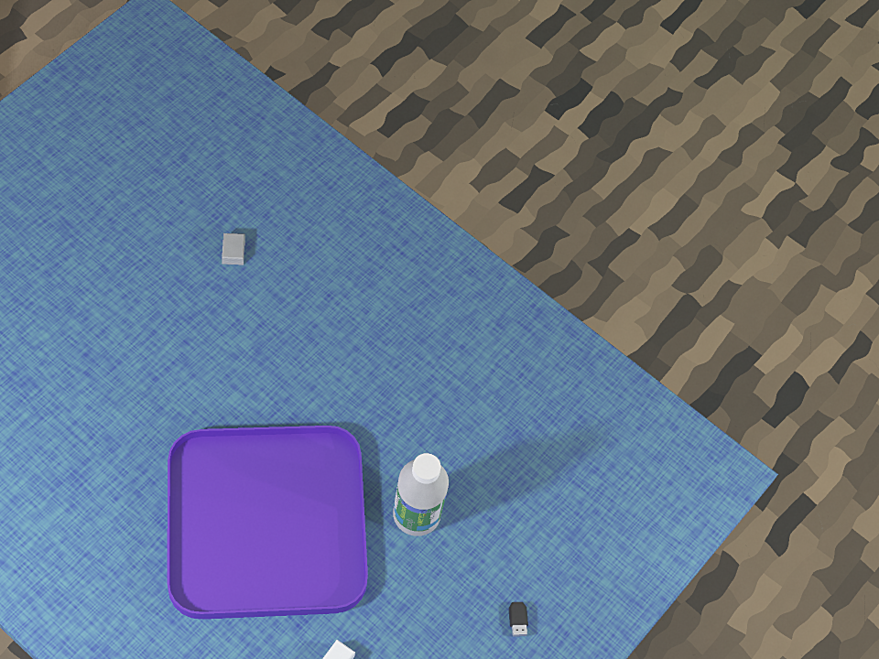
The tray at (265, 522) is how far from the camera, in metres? 1.83 metres
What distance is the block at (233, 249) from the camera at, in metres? 1.98 metres
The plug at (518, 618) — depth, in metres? 1.80 metres
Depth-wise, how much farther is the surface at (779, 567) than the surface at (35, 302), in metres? 0.84 metres
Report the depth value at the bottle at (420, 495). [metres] 1.75 metres
